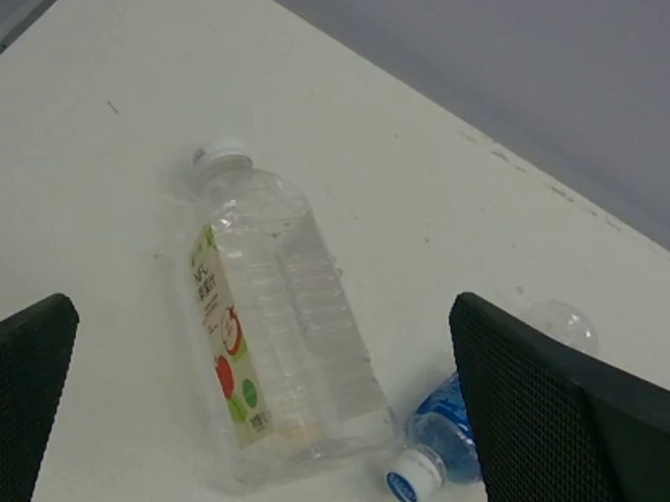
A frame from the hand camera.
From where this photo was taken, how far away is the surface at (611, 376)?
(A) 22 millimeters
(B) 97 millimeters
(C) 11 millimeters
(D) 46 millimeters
(B) 97 millimeters
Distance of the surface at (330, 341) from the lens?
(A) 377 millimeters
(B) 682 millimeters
(A) 377 millimeters
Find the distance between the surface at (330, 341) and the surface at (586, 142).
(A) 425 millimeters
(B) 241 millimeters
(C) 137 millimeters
(A) 425 millimeters
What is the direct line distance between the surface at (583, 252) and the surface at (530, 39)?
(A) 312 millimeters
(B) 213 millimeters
(B) 213 millimeters
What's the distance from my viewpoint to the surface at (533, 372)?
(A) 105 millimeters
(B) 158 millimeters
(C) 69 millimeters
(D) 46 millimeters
(A) 105 millimeters
